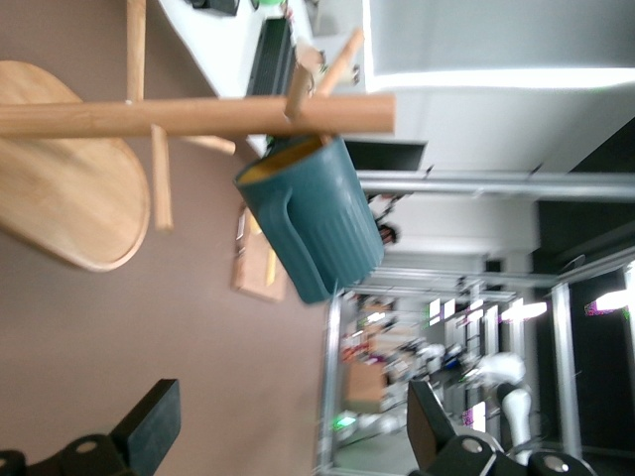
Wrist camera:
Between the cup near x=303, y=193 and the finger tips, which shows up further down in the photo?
the finger tips
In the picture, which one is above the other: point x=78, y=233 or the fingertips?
point x=78, y=233
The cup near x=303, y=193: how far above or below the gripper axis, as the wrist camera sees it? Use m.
0.084 up
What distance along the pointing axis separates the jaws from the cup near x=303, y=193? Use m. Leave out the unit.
0.056
